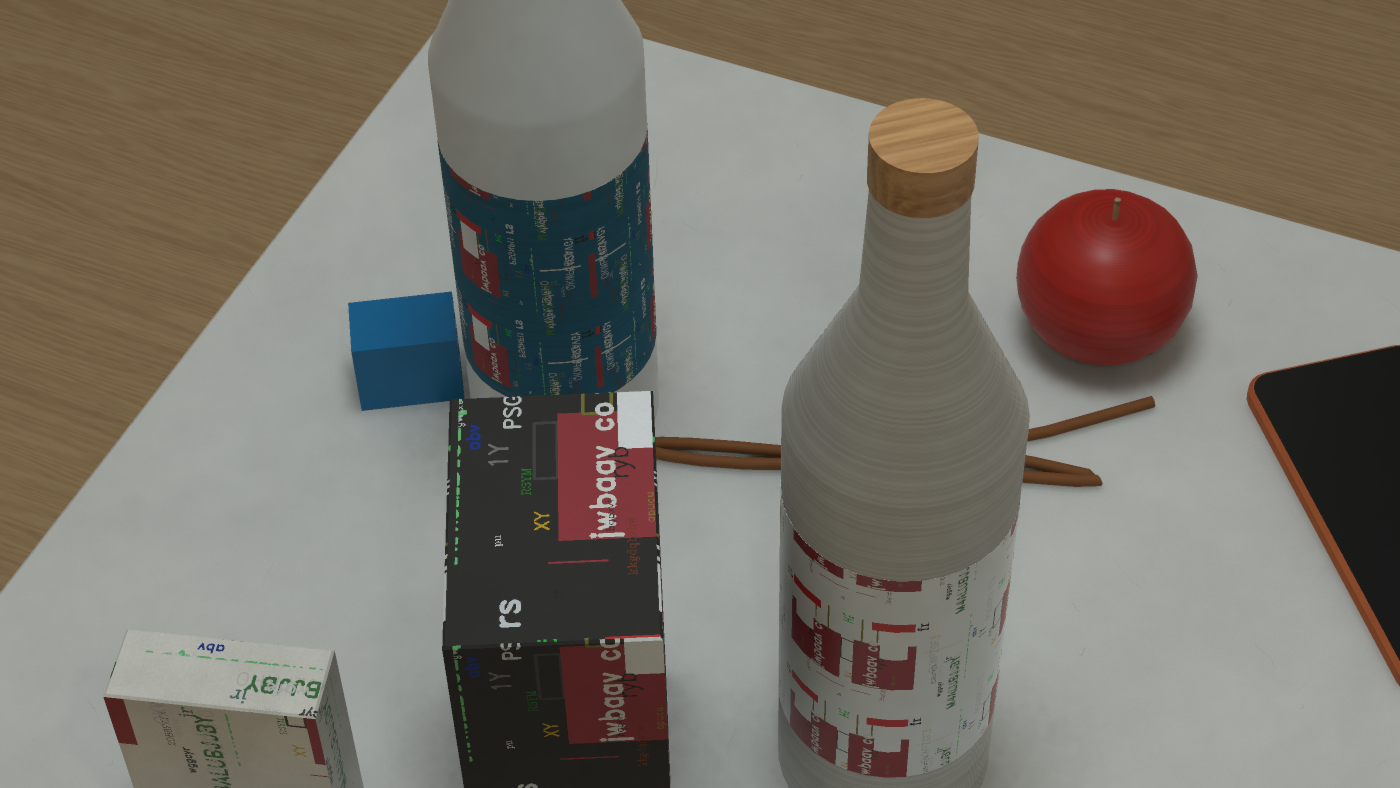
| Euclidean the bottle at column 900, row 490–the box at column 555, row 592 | 0.11 metres |
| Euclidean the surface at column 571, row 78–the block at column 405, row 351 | 0.19 metres |
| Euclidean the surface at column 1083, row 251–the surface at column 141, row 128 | 1.25 metres |
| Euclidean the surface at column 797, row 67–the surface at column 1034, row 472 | 1.16 metres |
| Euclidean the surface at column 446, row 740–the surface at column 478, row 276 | 0.17 metres |
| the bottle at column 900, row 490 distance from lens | 0.76 metres |
